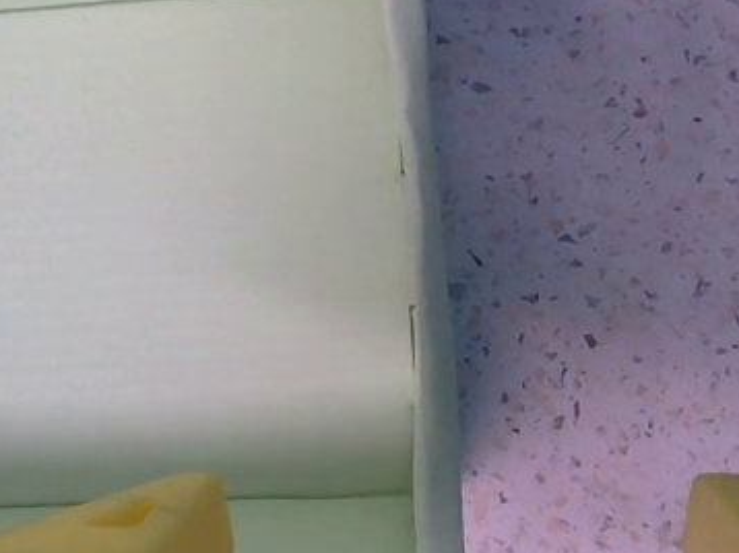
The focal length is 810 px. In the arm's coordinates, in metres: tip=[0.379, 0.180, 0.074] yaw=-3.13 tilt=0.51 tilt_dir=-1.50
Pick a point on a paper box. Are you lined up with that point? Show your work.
Paper box: pixel (108, 197)
Spot straight below the gripper: (461, 463)
Gap right in the picture ≈ -0.070 m
Gap up in the picture ≈ 0.042 m
Picture right, in the arm's axes = (cos(yaw), sin(yaw)) = (cos(-3.13), sin(-3.13)) = (-1.000, -0.012)
Picture up, in the arm's axes = (-sin(yaw), cos(yaw)) = (0.012, -1.000)
Move = gap right * picture right + gap up * picture up = -0.070 * (-1.000, -0.012) + 0.042 * (0.012, -1.000) = (0.071, -0.041) m
Target = tip + move = (0.379, 0.180) + (0.071, -0.041) = (0.450, 0.139) m
Distance to move = sqrt(0.071^2 + (-0.041)^2) = 0.082 m
Lined up (within 0.02 m)? 0.082 >= 0.02, so no
